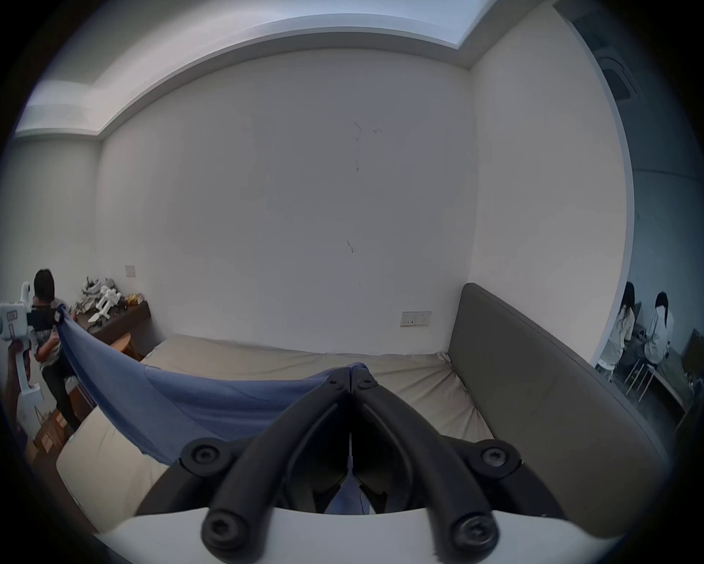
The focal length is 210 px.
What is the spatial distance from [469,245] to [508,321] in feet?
1.66

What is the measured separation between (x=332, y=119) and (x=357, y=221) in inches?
21.60

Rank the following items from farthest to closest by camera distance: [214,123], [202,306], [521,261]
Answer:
[202,306]
[214,123]
[521,261]

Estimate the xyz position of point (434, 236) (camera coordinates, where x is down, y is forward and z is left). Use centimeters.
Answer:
(-23.4, 101.0, -42.5)

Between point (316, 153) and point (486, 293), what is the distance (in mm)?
1064

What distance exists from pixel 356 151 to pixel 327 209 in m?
0.33

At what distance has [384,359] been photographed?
1.18m

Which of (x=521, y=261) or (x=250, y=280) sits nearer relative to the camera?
(x=521, y=261)

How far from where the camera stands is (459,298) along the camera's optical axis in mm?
1105

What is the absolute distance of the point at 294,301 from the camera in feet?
3.69

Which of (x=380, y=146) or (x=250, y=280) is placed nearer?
(x=380, y=146)

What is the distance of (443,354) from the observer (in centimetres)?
119.4

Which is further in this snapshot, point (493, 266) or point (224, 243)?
point (224, 243)

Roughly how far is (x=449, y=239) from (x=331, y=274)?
2.131ft

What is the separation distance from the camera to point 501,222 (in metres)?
0.77

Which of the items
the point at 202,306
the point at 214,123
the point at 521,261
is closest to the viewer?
the point at 521,261

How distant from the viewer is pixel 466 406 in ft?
2.62

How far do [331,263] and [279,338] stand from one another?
56.4 centimetres

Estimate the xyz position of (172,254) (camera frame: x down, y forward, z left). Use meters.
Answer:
(-0.182, 1.041, 1.178)

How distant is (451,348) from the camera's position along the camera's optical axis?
114.3cm

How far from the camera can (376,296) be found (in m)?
1.11

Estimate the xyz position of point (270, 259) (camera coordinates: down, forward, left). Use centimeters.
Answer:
(-11.9, 105.4, 43.1)

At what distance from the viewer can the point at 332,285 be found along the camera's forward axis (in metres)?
1.09
